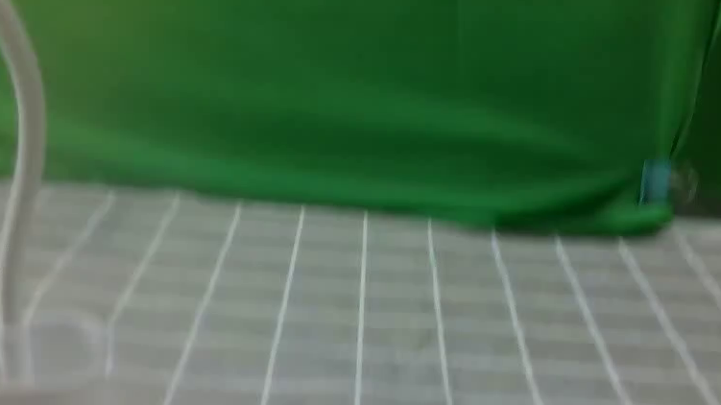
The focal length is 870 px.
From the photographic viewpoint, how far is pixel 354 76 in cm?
65.6

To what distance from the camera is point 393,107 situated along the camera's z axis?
66.0cm

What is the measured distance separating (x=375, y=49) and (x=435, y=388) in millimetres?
287

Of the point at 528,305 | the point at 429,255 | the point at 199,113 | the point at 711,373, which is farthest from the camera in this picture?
the point at 199,113

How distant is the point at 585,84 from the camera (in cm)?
64.4

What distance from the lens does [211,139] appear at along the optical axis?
2.237 feet

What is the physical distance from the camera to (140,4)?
0.648 m

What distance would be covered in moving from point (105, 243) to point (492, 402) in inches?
11.77

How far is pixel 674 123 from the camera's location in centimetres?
64.9

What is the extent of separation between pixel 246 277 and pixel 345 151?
157mm

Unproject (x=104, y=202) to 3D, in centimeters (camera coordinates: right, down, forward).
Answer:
(-19.3, 0.1, 66.6)

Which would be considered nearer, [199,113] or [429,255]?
[429,255]

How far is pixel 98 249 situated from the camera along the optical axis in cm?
59.1

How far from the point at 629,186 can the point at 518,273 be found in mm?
134

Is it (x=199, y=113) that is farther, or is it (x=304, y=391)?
(x=199, y=113)

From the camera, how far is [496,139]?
2.173 ft

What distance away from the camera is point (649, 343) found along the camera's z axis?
51.2 cm

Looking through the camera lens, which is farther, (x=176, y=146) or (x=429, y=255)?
(x=176, y=146)

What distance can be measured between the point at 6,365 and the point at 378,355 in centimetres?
22.1

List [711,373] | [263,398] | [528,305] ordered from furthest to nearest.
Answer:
[528,305] → [711,373] → [263,398]

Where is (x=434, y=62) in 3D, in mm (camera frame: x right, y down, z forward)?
(54, -102, 648)

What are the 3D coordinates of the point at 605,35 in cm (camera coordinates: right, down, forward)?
(17.4, -11.8, 62.9)

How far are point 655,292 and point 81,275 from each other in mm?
375
